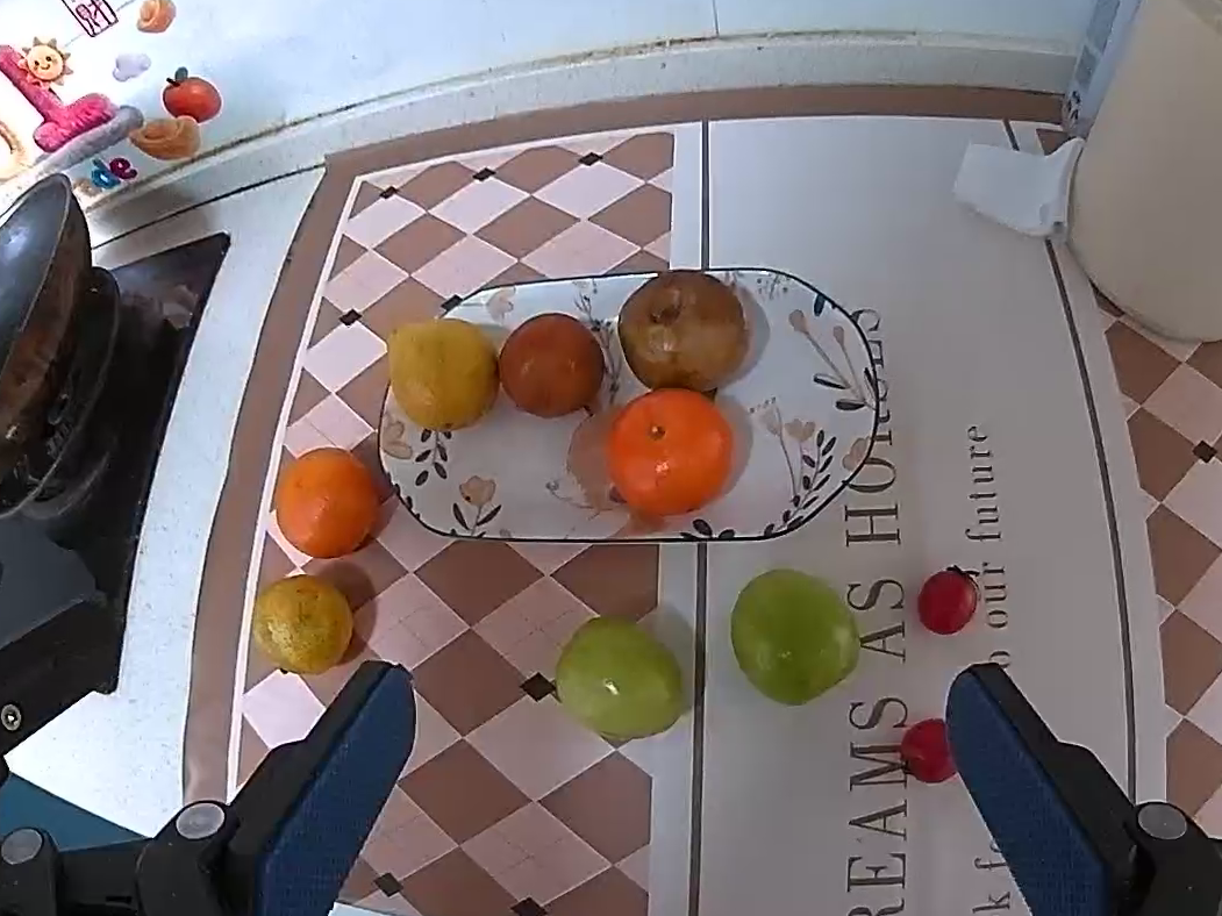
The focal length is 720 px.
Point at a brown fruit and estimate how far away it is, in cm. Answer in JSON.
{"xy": [550, 357], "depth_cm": 35.7}
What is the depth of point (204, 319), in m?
0.499
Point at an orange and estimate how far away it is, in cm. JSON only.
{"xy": [672, 445], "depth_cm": 33.5}
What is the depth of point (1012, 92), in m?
0.463
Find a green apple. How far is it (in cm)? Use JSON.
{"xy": [795, 629], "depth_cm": 30.2}
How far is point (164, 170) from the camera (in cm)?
52.8
